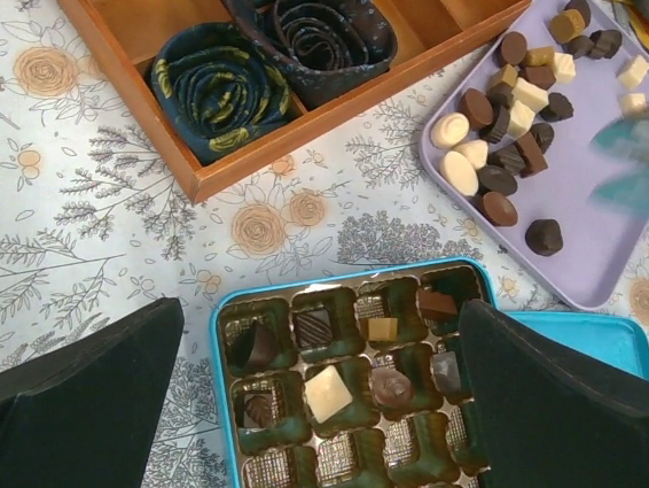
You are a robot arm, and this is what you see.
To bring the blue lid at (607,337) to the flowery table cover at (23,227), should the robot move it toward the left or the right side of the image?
left
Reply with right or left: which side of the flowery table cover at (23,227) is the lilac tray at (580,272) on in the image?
right
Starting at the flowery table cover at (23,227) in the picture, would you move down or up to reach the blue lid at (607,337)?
down
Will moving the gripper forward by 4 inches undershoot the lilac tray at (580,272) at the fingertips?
Yes
